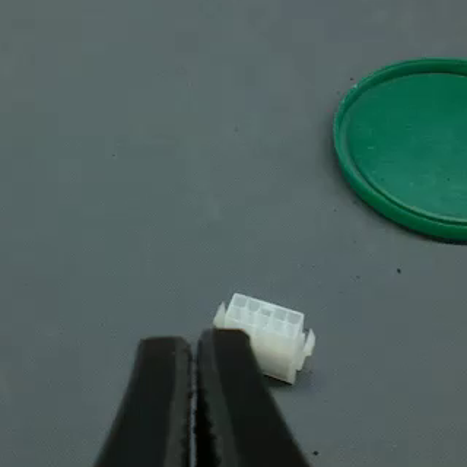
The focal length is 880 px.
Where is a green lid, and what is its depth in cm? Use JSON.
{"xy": [451, 145], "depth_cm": 33.4}
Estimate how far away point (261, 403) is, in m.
0.144
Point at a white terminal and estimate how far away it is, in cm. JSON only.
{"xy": [283, 348], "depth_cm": 26.8}
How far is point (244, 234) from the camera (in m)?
0.317
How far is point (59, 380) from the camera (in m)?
0.285
